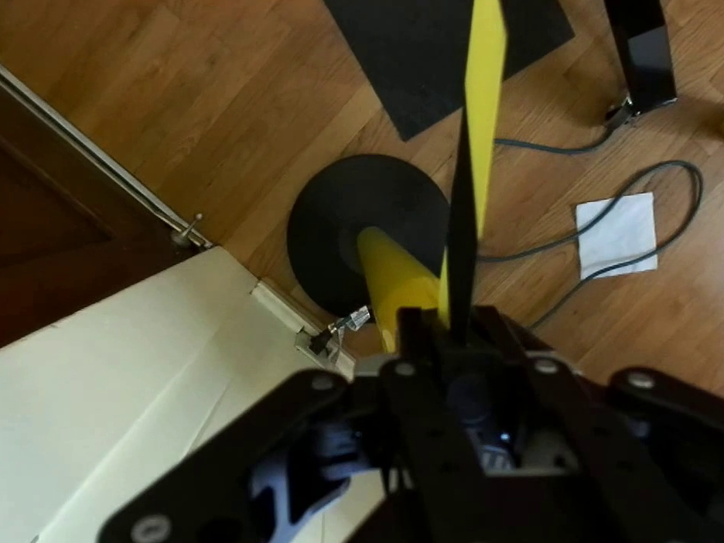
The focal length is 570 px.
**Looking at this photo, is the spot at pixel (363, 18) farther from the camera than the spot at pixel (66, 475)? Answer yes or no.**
Yes.

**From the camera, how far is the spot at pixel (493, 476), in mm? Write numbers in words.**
Ninety-three millimetres.

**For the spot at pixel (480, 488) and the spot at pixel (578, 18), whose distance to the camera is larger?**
The spot at pixel (578, 18).

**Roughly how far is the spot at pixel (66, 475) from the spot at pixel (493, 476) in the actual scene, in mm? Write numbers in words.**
Three hundred eighty-three millimetres.

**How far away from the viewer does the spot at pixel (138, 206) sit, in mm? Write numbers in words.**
One thousand one hundred forty-nine millimetres.

